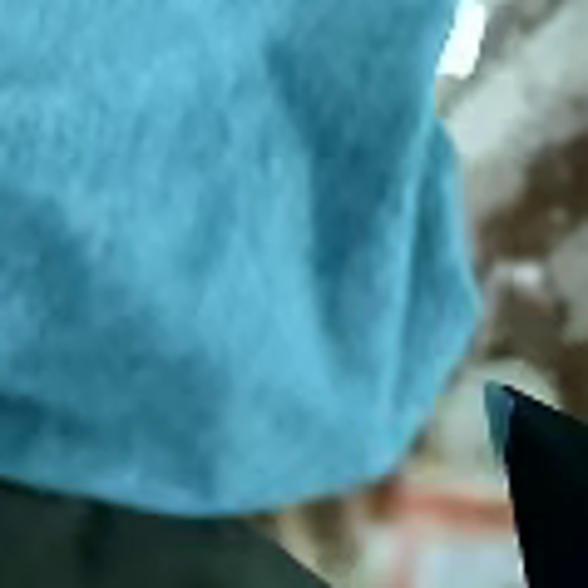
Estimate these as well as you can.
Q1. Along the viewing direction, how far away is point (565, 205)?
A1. 12.6 inches

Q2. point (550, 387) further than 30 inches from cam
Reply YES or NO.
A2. NO

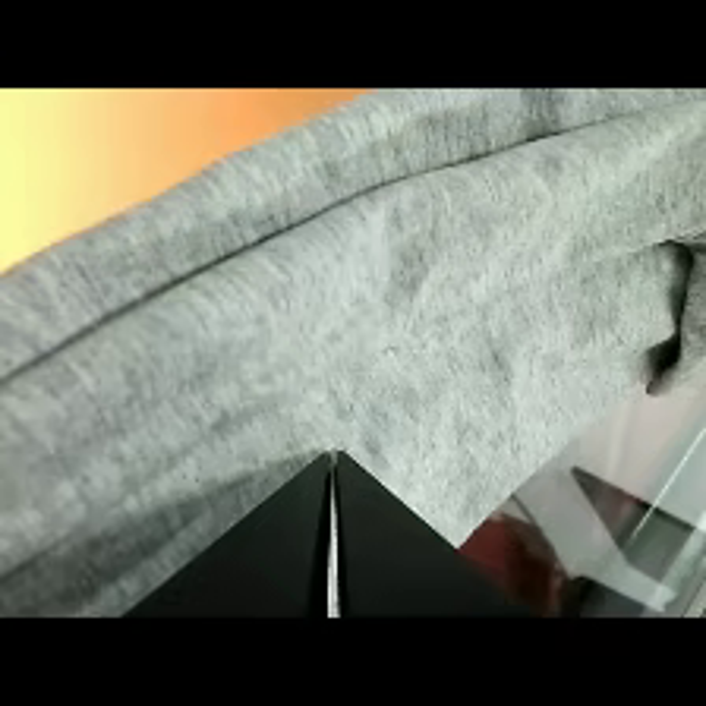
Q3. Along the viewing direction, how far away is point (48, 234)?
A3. 5.1 inches

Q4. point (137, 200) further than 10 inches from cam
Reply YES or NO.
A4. NO

